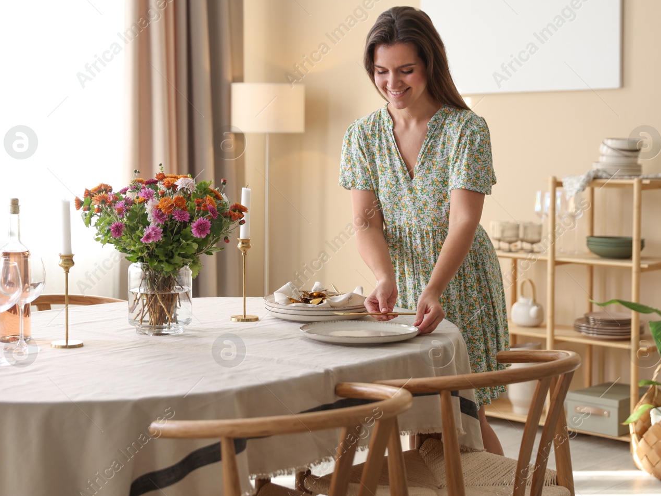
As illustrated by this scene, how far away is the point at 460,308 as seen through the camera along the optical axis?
2.19m

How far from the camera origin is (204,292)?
4.30 m

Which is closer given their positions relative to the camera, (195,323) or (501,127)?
(195,323)

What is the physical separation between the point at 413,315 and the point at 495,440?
1.40ft

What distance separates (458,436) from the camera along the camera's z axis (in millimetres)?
1808

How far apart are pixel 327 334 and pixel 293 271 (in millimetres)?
3070

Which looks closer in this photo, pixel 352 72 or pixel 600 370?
pixel 600 370

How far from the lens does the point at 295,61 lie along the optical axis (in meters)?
4.74

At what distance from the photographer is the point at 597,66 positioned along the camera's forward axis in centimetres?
363

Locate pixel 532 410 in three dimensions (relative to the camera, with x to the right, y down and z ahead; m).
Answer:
(0.40, 0.32, 1.60)

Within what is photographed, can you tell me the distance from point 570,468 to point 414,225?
770 millimetres

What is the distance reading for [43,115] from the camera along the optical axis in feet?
11.7

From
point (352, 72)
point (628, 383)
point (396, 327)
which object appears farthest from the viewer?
point (352, 72)

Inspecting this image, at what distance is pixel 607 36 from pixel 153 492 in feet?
9.97

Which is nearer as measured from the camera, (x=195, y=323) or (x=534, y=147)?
(x=195, y=323)

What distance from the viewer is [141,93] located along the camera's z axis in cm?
401

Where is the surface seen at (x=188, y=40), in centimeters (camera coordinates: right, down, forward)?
(-75, -110, 427)

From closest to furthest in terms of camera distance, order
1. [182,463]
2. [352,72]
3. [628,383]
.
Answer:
[182,463] < [628,383] < [352,72]

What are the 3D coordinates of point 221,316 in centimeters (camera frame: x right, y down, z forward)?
(-29, 18, 212)

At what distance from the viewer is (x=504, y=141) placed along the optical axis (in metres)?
3.95

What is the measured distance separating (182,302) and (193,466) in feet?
1.95

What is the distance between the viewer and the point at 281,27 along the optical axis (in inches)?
189

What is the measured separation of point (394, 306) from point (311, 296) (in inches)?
10.1
